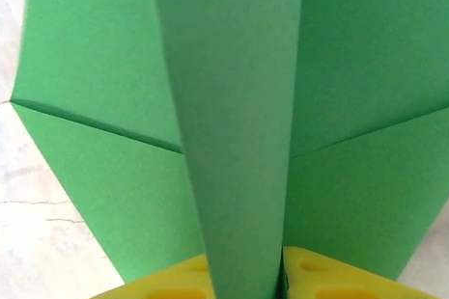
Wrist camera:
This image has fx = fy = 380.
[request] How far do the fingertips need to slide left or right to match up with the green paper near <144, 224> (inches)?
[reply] 1.1 inches left
